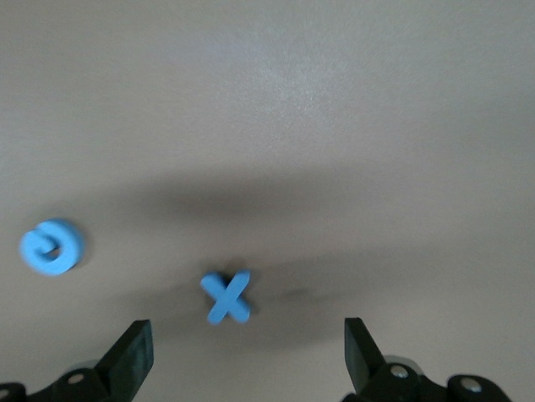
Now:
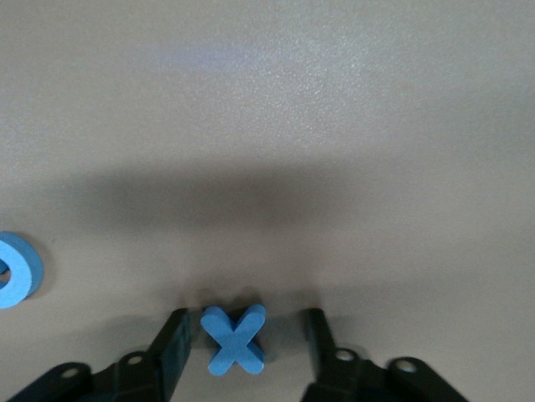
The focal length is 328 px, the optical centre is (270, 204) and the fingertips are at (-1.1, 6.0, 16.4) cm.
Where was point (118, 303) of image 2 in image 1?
[141, 272]
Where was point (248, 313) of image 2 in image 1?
[237, 276]
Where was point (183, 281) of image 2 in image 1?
[193, 255]
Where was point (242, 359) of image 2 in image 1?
[233, 311]
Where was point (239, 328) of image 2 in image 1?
[229, 287]
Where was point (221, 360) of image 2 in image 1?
[216, 312]
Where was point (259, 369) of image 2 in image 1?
[245, 318]
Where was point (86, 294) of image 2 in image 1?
[116, 265]
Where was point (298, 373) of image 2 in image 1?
[277, 320]
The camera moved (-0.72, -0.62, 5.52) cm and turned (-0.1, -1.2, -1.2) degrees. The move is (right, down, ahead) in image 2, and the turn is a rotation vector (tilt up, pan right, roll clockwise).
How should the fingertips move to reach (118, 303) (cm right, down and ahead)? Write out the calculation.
Match in image 1: (141, 272)
Lens distortion: small
Without the rotation = (141, 272) rotated by (0.1, 1.2, 1.2) degrees = (148, 268)
Shift in y = 268 - 303 = -35 px
Pixels from centre = 268 - 204 = 64 px
Depth = (focal length * move down - pixels from centre * move ahead) / shift = (328 * (-0.62) - 64 * 5.52) / (-35) = (-203.36 - 353.28) / (-35) = -556.64 / (-35) = 15.9 cm
Right of the camera = (x - centre x) * depth / focal length = (118 - 270) * 15.9 / 328 = -7.4 cm
Down from the camera = (y - centre y) * depth / focal length = (303 - 204) * 15.9 / 328 = 4.8 cm
From the fingertips = (right, down, depth) - fingertips = (-7.4, 4.8, 15.9) - (-1.1, 6.0, 16.4) = (-6.3, -1.2, -0.5) cm
Between the fingers? no
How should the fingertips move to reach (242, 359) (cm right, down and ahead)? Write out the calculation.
Match in image 1: (233, 311)
Lens distortion: small
Without the rotation = (233, 311) rotated by (0.1, 1.2, 1.2) degrees = (238, 309)
Shift in y = 309 - 359 = -50 px
Pixels from centre = 309 - 204 = 105 px
Depth = (focal length * move down - pixels from centre * move ahead) / shift = (328 * (-0.62) - 105 * 5.52) / (-50) = (-203.36 - 579.6) / (-50) = -782.96 / (-50) = 15.7 cm
Right of the camera = (x - centre x) * depth / focal length = (242 - 270) * 15.7 / 328 = -1.3 cm
Down from the camera = (y - centre y) * depth / focal length = (359 - 204) * 15.7 / 328 = 7.4 cm
From the fingertips = (right, down, depth) - fingertips = (-1.3, 7.4, 15.7) - (-1.1, 6.0, 16.4) = (-0.2, 1.4, -0.7) cm
Between the fingers? maybe
